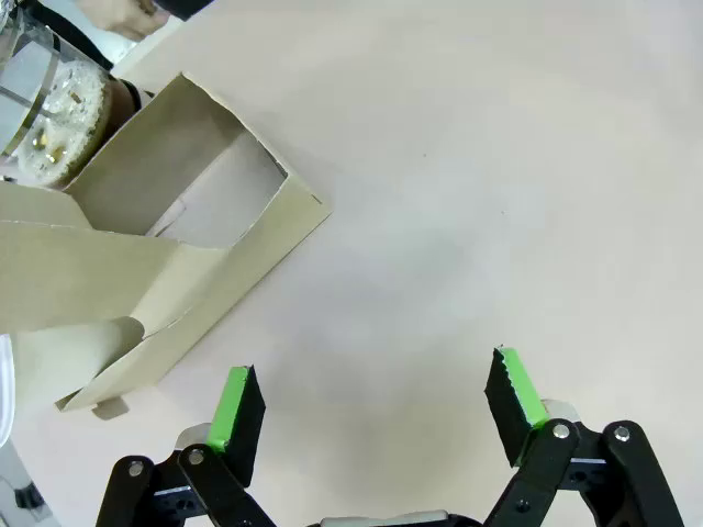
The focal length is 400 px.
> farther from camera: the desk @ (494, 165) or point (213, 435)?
desk @ (494, 165)
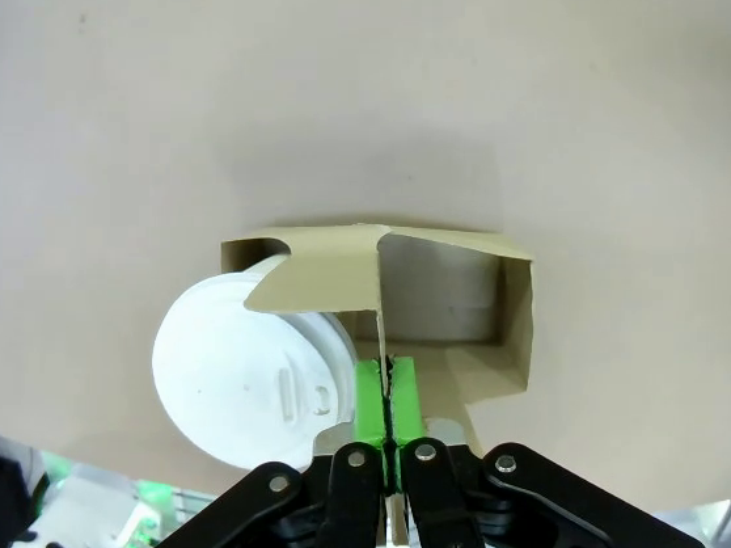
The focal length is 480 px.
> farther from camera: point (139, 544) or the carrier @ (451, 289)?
point (139, 544)
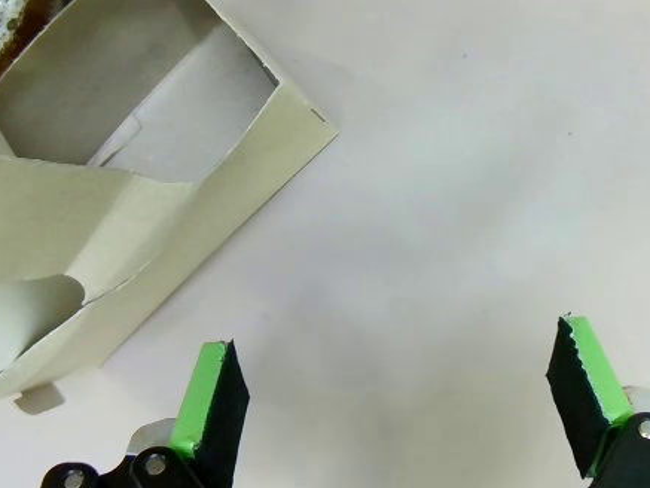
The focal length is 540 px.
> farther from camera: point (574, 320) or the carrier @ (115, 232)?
carrier @ (115, 232)
